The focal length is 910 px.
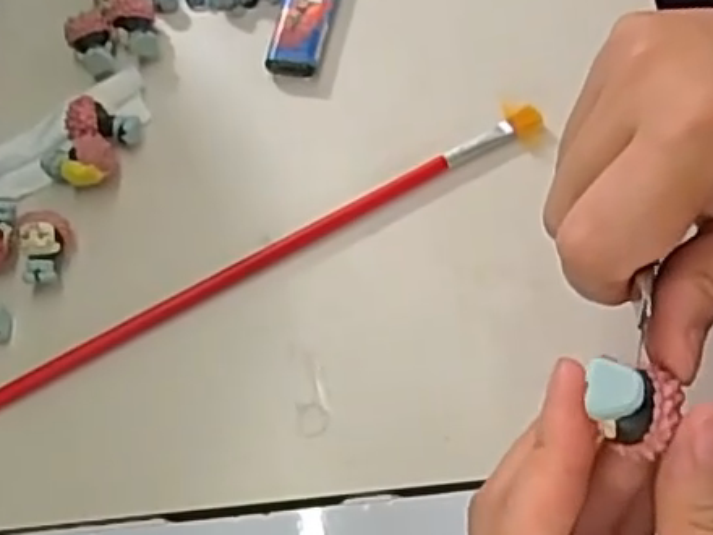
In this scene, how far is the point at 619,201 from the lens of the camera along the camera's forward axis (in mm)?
193

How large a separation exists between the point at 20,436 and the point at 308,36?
20.2cm

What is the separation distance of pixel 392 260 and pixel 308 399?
0.208 ft

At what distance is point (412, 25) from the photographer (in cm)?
41.0

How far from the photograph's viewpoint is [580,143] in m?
0.22

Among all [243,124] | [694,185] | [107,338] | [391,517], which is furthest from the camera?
[243,124]

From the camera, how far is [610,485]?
20.5 centimetres

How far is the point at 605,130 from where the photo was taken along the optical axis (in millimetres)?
209

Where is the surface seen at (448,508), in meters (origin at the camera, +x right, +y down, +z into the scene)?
(0.031, 0.082, 0.307)

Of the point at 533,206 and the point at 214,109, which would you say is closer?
the point at 533,206

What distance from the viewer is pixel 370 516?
309mm

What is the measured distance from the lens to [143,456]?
0.33m

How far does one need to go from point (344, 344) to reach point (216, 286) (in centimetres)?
5.5

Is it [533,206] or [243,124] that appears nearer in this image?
[533,206]

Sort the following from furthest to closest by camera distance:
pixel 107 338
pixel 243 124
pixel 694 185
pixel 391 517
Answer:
pixel 243 124, pixel 107 338, pixel 391 517, pixel 694 185

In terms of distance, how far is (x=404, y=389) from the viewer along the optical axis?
0.33 metres

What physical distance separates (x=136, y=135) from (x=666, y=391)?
0.874ft

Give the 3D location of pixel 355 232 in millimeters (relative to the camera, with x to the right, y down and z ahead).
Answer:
(0, -14, 358)

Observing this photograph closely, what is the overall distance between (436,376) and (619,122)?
5.72 inches

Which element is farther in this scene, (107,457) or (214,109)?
(214,109)

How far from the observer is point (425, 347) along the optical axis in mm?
334

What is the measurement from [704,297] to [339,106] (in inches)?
8.78

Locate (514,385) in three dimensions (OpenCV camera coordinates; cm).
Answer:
(5.6, 4.2, 32.1)
